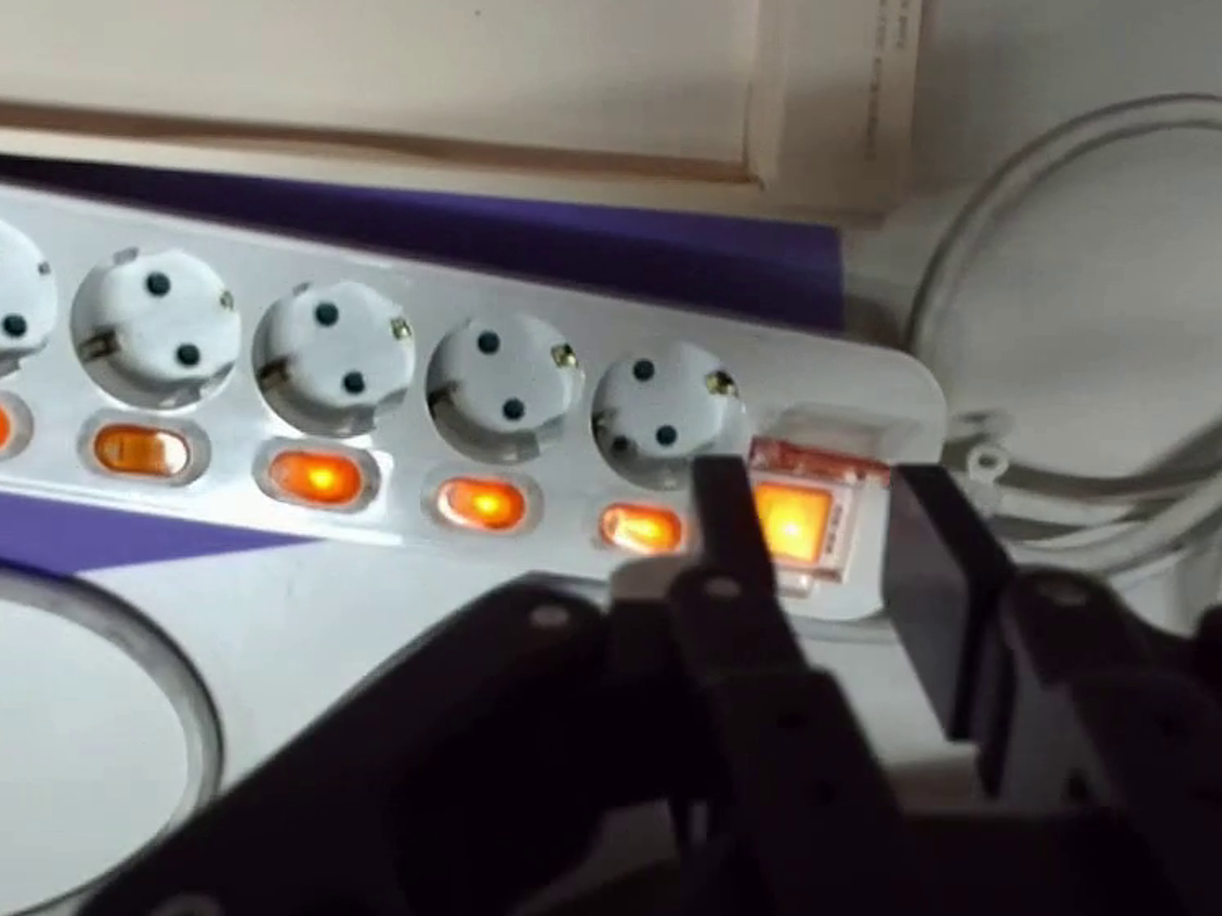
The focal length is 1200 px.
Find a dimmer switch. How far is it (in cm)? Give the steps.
Location: (138, 450)
Edge pixels: (91, 445), (190, 458)
Size in pixels = sqrt((190 - 91)^2 + (458 - 445)^2) = 100 px
Actual size: about 2.3 cm
Depth = focal length * actual size / size in pixels = 1200 * 2.3 / 100 = 27.6 cm
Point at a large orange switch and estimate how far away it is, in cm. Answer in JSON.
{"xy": [795, 522], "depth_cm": 31.8}
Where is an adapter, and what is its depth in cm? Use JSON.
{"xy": [251, 285], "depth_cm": 28.6}
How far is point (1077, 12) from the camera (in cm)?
34.1
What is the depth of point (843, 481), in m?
0.32
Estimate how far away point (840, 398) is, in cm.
31.0
